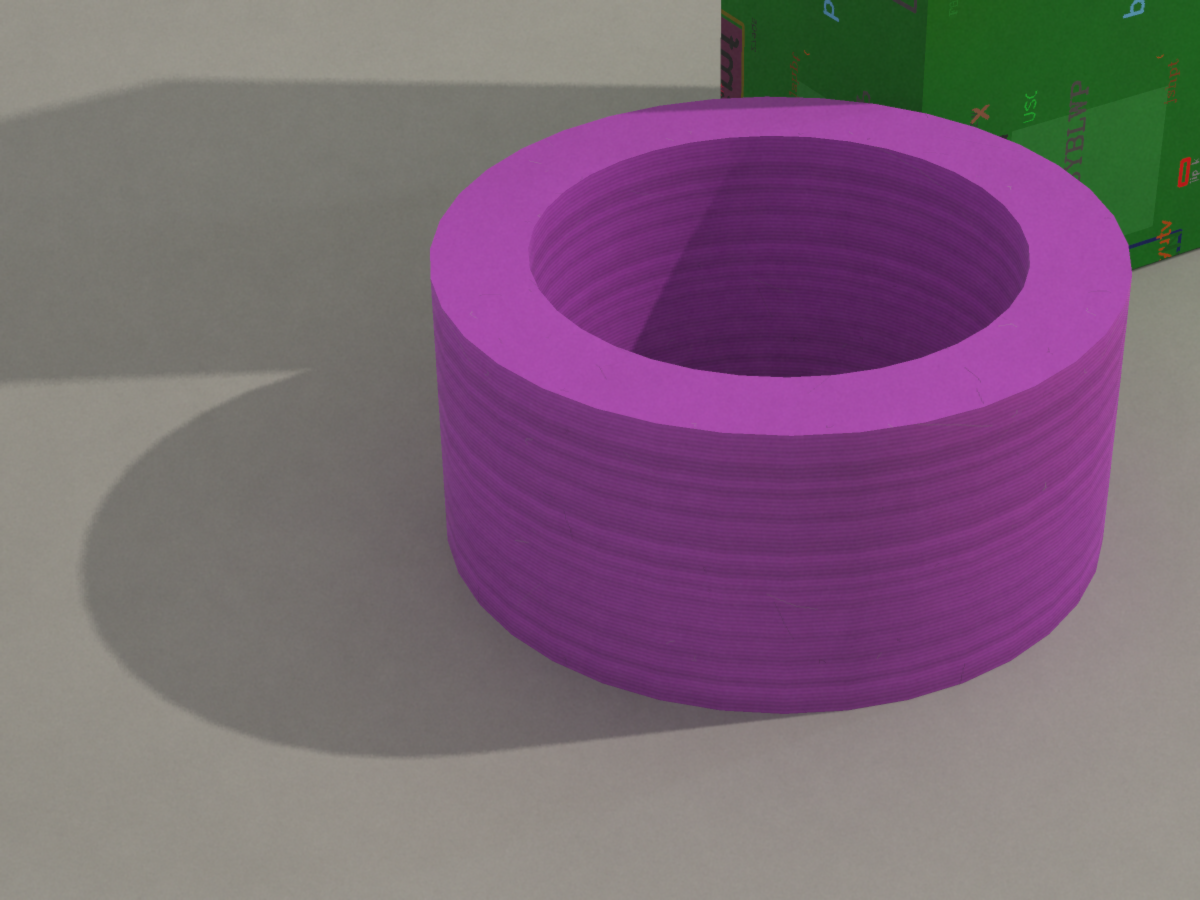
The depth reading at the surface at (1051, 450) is 357 mm.
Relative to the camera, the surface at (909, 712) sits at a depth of 363 mm.
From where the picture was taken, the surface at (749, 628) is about 356 mm away.
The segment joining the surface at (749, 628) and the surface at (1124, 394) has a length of 111 mm.
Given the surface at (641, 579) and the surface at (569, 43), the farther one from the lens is the surface at (569, 43).
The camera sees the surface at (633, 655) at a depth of 365 mm.
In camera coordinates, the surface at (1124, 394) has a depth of 434 mm.
